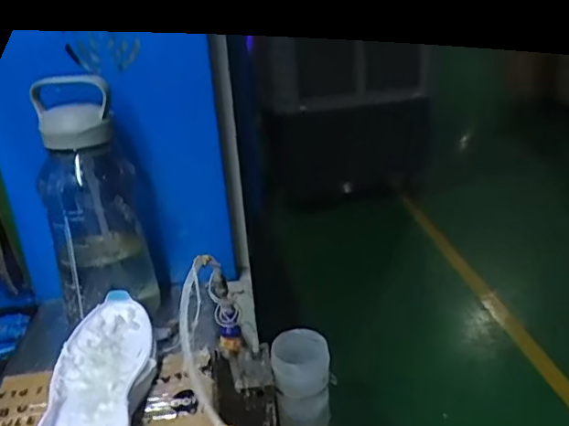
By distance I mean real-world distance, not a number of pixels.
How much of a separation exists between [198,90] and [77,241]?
0.23 meters

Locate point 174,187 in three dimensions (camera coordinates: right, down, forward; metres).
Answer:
(-0.150, -0.034, 0.796)

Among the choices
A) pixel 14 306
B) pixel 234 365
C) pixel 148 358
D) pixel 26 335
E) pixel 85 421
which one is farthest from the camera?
pixel 14 306

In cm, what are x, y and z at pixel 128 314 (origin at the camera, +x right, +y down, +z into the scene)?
(-18.3, 11.9, 68.6)

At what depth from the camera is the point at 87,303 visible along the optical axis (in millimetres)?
707

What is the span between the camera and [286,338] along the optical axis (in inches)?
31.35

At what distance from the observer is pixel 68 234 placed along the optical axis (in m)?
0.67

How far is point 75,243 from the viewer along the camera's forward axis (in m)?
0.68

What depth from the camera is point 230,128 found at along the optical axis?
0.79 meters

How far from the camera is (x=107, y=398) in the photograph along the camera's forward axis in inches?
22.89

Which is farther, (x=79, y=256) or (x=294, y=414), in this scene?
(x=294, y=414)

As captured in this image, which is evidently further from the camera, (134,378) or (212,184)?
(212,184)

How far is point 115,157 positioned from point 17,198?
14.7 centimetres

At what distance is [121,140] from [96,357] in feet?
0.95

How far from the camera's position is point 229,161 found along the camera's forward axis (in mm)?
809

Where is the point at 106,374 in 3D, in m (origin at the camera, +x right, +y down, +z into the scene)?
(-0.189, 0.171, 0.620)

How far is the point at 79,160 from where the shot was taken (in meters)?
0.67

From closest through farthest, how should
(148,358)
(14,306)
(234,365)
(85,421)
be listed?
(85,421) < (148,358) < (234,365) < (14,306)

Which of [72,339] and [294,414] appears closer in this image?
[72,339]

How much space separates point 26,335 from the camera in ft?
2.64

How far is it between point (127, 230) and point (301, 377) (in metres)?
0.29

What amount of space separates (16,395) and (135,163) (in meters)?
0.32

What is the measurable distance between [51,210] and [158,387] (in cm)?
23.6
